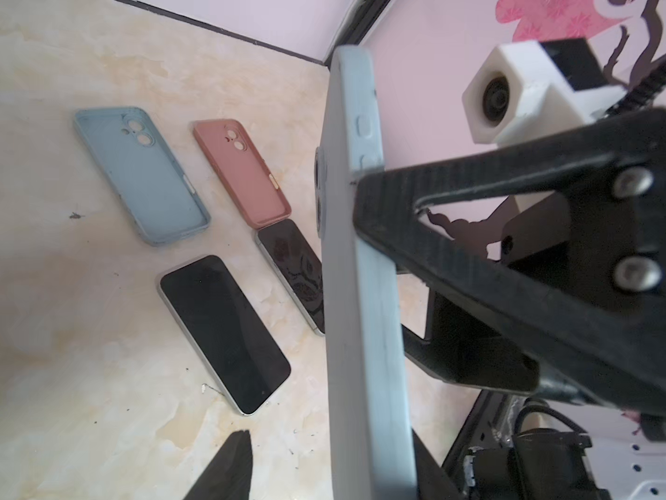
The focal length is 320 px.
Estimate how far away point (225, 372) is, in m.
0.291
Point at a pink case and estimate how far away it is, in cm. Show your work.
Pixel: (237, 163)
Endpoints: (211, 120), (274, 222)
Size in pixels = sqrt((274 - 211)**2 + (222 - 120)**2) = 120 px
Real size ~ 15.4 cm
Depth = focal length * real size / size in pixels = 320 * 15.4 / 120 = 41.1 cm
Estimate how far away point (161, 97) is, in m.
0.391
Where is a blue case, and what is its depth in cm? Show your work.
Pixel: (134, 157)
Endpoints: (104, 108), (183, 238)
Size in pixels = sqrt((183 - 104)**2 + (238 - 108)**2) = 152 px
Real size ~ 15.6 cm
Depth = focal length * real size / size in pixels = 320 * 15.6 / 152 = 32.8 cm
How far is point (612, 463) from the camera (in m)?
0.316
